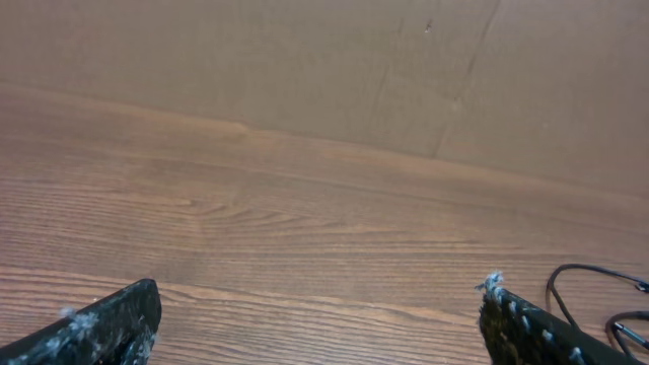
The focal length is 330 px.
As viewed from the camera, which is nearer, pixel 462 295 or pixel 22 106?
pixel 462 295

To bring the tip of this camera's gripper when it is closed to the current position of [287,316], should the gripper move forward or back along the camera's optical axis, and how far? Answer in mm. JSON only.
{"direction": "forward", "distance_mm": 186}

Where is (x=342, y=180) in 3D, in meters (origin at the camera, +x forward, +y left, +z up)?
(0.502, -0.024, 0.004)

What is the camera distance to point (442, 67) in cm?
57.1

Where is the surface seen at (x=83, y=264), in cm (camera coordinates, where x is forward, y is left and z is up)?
(28.1, 21.0, -7.0)

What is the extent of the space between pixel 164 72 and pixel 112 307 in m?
0.570

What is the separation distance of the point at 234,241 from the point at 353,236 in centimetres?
13.6

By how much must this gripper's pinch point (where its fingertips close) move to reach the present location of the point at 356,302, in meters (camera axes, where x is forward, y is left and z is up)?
(0.214, -0.029, -0.078)

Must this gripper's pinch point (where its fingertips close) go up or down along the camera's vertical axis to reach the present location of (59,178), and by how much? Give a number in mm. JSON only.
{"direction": "up", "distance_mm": 39}

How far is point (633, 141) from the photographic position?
66.0 cm

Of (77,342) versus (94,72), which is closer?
(77,342)

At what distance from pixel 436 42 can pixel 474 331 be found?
17.69 inches

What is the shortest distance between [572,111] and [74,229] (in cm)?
79.6

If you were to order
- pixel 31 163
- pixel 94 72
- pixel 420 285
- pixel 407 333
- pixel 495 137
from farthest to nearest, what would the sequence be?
pixel 495 137 → pixel 94 72 → pixel 31 163 → pixel 420 285 → pixel 407 333

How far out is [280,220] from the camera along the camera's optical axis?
389 millimetres

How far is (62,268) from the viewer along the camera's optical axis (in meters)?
0.274

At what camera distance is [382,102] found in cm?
59.8

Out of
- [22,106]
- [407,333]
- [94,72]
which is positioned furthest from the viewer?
[94,72]

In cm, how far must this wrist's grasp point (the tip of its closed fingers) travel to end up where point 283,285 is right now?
22.6

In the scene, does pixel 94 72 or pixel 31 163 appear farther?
pixel 94 72

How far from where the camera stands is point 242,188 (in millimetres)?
431

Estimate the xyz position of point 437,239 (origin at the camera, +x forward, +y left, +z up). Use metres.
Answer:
(0.424, -0.143, -0.072)

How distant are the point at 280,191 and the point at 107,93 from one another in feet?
1.239

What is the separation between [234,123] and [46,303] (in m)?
0.406

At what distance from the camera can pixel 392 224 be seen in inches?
17.01

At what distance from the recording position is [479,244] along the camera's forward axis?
0.432 m

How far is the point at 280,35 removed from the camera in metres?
0.534
